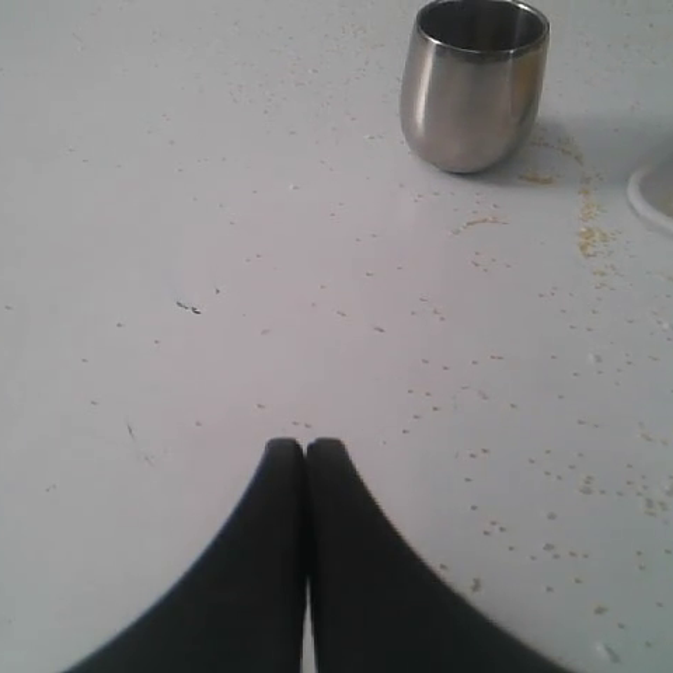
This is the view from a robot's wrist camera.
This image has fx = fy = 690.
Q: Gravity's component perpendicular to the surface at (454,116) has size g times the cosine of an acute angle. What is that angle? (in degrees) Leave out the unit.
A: 89
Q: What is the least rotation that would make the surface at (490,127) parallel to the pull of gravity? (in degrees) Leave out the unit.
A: 3
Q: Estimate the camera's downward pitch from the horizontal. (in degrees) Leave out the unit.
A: 48
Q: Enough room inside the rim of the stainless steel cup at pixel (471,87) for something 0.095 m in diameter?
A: no
